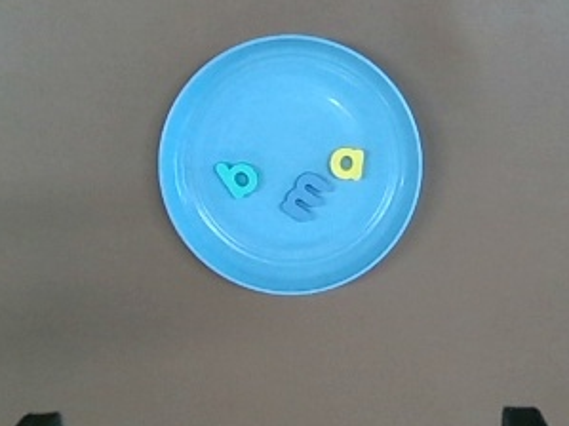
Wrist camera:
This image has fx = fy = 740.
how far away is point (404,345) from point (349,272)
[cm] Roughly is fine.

8 centimetres.

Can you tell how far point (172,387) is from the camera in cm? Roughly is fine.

62 centimetres.

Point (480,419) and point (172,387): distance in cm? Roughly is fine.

25 centimetres.

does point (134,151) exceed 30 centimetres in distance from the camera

Yes.

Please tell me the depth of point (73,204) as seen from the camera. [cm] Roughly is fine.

59 centimetres.

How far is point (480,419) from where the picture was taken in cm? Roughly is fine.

61 centimetres.

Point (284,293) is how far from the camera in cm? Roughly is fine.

58 centimetres.

